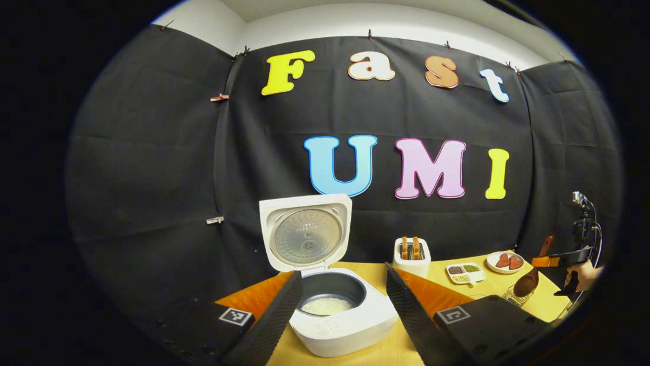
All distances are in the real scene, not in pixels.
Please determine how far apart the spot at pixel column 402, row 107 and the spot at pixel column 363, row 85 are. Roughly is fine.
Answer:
0.22 meters
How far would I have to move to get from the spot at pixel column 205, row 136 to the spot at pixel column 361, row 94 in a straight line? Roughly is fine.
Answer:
0.80 meters
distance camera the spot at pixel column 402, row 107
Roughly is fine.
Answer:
0.75 meters
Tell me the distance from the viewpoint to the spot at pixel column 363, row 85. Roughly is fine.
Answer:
0.77 meters
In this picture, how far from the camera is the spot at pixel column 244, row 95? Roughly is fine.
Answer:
0.86 meters
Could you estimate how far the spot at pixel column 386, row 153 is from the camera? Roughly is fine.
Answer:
0.78 meters
